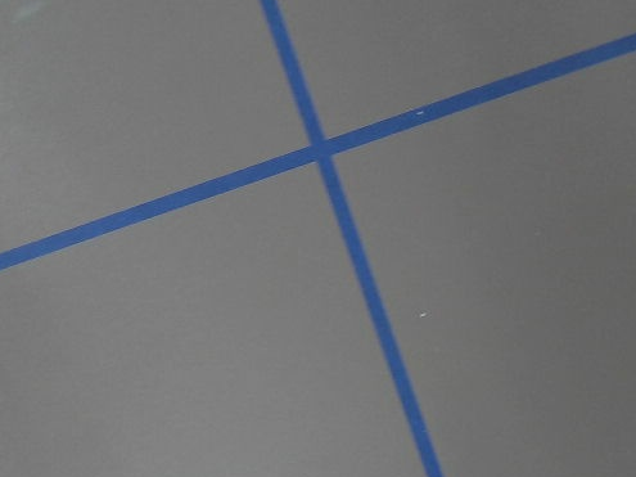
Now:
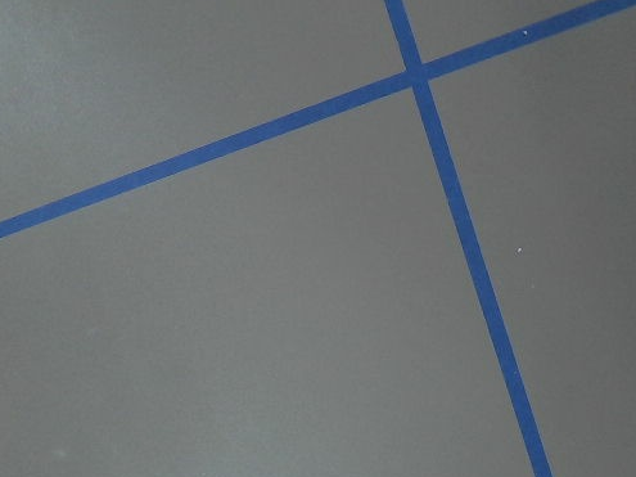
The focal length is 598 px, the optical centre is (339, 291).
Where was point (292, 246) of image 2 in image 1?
[204, 313]
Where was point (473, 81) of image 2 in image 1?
[374, 156]
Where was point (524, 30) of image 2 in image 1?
[420, 110]
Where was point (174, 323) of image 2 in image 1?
[85, 391]
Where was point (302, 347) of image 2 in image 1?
[216, 412]
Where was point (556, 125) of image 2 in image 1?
[452, 197]
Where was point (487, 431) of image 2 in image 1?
out of view
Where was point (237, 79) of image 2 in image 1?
[146, 151]
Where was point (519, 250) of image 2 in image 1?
[422, 314]
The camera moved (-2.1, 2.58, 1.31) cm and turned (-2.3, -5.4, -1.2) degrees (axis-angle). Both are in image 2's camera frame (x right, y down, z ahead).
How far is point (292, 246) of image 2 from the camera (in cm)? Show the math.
Same point in image 1: (204, 313)
Lens distortion: small
Corrected for the turn = (204, 313) rotated by (2.3, 5.4, 1.2) degrees = (262, 287)
Parallax in y = 287 - 246 = 41 px
Pixels from centre = 287 - 291 = -4 px
Depth = (focal length * move down - pixels from centre * move ahead) / parallax = (598 * 2.58 - (-4) * 1.31) / 41 = (1542.84 - (-5.24)) / 41 = 1548.08 / 41 = 37.8 cm
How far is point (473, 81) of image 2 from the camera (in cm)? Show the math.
Same point in image 1: (374, 156)
Lens distortion: small
Corrected for the turn = (374, 156) rotated by (2.3, 5.4, 1.2) degrees = (435, 130)
Parallax in y = 130 - 81 = 49 px
Pixels from centre = 130 - 291 = -161 px
Depth = (focal length * move down - pixels from centre * move ahead) / parallax = (598 * 2.58 - (-161) * 1.31) / 49 = (1542.84 - (-210.91)) / 49 = 1753.75 / 49 = 35.8 cm
